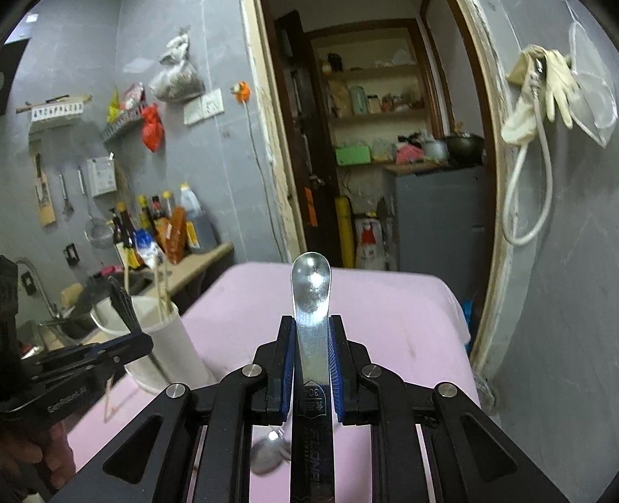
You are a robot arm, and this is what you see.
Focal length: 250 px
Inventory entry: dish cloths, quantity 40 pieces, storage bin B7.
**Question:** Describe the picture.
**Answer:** A black gripper holds a metal utensil over a pink-covered table in a grey-walled kitchen, with a white container of utensils to the left and a doorway to shelves behind.

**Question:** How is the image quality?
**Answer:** The image is fairly clear and adequately lit, though somewhat soft in places.

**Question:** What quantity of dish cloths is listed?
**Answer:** 40 pieces

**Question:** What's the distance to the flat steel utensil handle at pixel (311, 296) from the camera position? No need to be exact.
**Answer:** 12 cm

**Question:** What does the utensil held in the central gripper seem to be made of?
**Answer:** Shiny metal, likely steel

